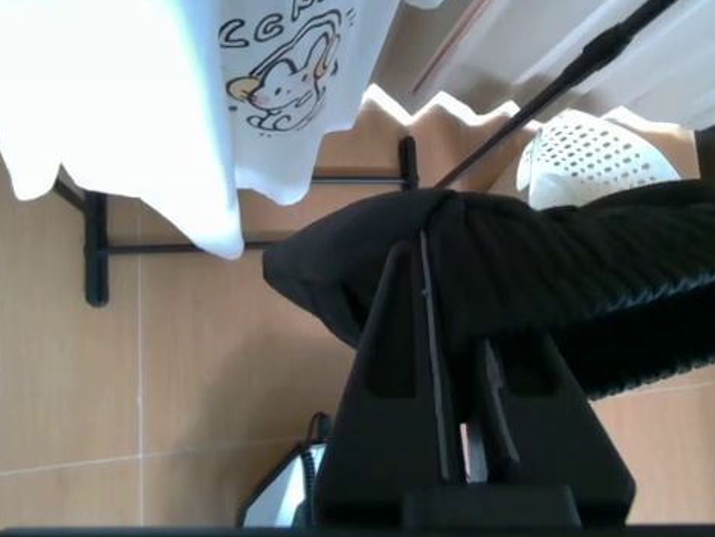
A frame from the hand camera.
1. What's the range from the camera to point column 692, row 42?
It's 99.5 centimeters away.
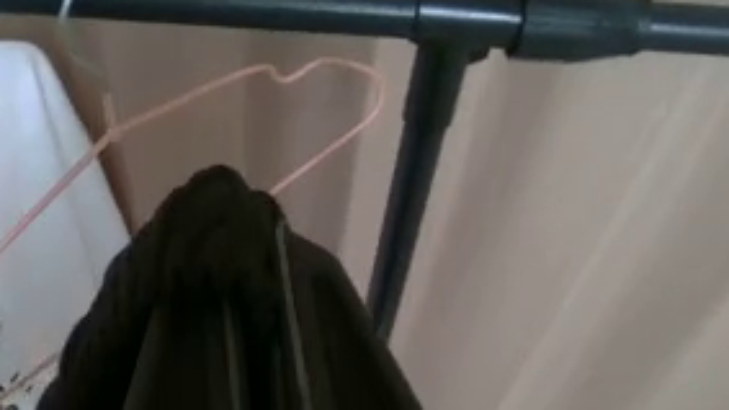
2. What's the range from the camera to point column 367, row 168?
It's 72.0 centimeters away.
